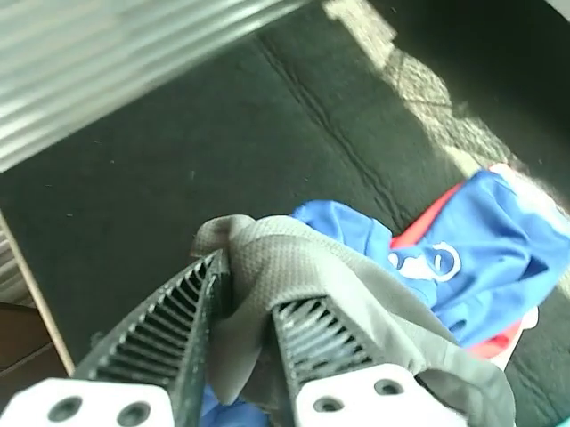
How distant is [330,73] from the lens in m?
0.452

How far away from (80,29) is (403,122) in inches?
13.83

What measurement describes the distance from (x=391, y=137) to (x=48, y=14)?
364 mm

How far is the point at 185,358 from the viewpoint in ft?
0.286

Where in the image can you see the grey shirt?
(294, 268)

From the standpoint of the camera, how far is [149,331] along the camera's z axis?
93 mm

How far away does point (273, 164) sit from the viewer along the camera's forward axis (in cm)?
41.2

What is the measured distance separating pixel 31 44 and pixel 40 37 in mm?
11

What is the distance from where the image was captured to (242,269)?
0.404 feet

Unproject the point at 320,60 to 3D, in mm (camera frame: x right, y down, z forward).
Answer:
(51, -166, 461)

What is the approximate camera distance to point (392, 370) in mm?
80

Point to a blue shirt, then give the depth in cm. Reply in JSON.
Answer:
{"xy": [481, 250], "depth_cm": 34.0}

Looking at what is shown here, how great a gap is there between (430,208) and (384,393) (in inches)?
12.68

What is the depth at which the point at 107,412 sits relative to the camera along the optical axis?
0.226 ft

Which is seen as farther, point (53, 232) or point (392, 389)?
point (53, 232)

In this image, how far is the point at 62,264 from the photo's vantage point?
0.384m

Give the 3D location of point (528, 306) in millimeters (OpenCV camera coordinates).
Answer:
(200, 79, 320)

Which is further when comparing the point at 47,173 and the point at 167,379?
the point at 47,173

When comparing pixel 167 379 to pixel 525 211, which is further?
pixel 525 211
